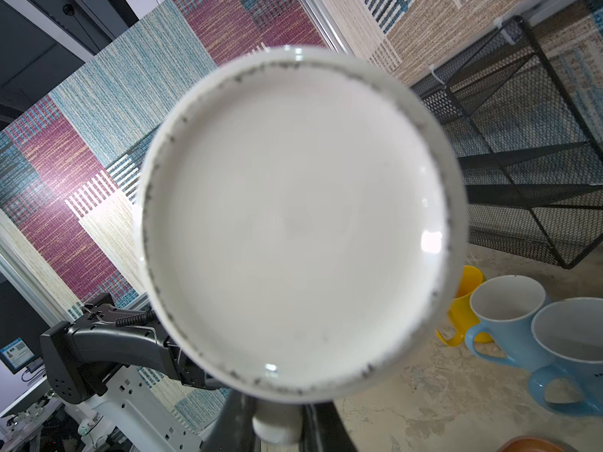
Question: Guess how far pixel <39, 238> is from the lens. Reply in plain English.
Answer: That's 0.618 metres.

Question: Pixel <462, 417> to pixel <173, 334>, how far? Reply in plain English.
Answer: About 0.481 metres.

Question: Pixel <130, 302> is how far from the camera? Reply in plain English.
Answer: It's about 0.680 metres away.

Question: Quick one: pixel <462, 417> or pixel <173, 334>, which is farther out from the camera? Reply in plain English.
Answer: Pixel <462, 417> lies farther out.

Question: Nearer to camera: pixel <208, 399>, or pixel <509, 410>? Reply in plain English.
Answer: Pixel <509, 410> is nearer.

